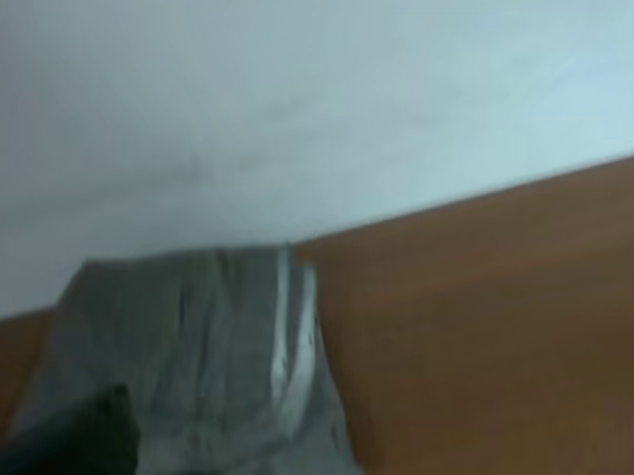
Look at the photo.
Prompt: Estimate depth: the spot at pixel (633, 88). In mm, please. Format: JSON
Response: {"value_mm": 570}

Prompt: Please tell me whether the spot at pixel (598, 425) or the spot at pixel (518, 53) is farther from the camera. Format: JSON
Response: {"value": "spot at pixel (518, 53)"}

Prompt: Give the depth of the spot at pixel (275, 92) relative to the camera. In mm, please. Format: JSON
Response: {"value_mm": 574}

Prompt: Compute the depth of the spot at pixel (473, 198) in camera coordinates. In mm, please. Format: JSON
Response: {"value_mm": 656}

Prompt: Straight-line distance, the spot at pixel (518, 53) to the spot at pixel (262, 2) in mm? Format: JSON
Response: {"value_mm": 274}

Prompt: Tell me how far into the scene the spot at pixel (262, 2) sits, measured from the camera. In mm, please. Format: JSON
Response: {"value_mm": 520}

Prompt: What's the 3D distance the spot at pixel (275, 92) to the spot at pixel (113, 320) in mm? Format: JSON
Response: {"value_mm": 277}

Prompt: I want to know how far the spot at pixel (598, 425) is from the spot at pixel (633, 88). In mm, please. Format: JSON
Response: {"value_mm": 403}

